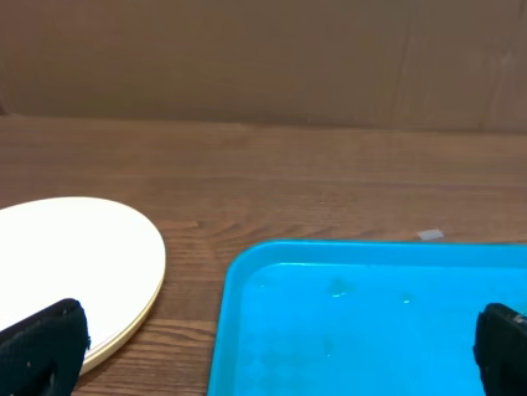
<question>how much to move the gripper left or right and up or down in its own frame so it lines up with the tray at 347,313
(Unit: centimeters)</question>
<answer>Right 4.9 centimeters; down 15.2 centimeters.</answer>
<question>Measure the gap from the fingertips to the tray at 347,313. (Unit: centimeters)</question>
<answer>Roughly 22.4 centimeters.</answer>
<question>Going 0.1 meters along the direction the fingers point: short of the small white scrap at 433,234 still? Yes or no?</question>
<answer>Yes.</answer>
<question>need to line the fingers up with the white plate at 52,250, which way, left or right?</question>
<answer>Left.</answer>
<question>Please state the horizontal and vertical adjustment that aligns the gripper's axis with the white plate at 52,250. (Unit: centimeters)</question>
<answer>Left 20.2 centimeters; down 13.9 centimeters.</answer>
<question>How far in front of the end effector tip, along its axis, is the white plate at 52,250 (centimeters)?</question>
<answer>Roughly 21.6 centimeters.</answer>
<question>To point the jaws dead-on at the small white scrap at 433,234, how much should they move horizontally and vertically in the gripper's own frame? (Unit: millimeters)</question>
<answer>Right 148 millimeters; down 151 millimeters.</answer>
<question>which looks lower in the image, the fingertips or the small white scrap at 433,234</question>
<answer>The fingertips.</answer>
